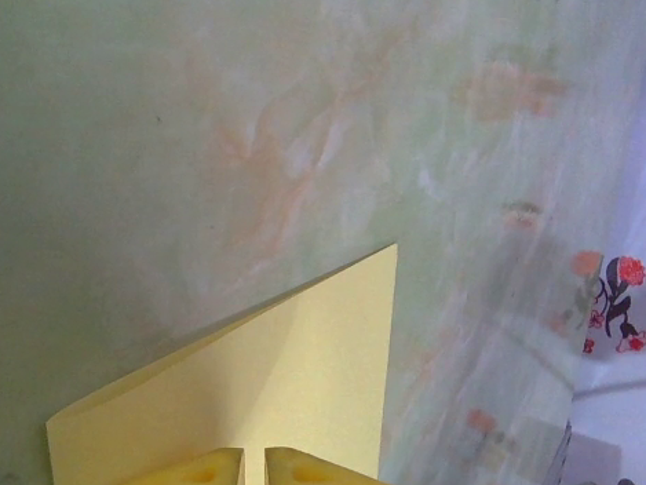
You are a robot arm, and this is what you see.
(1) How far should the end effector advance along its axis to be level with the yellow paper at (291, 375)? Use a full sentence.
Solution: The yellow paper at (291, 375) lies ahead of the gripper tips, along the gripper axis, by 18 millimetres.
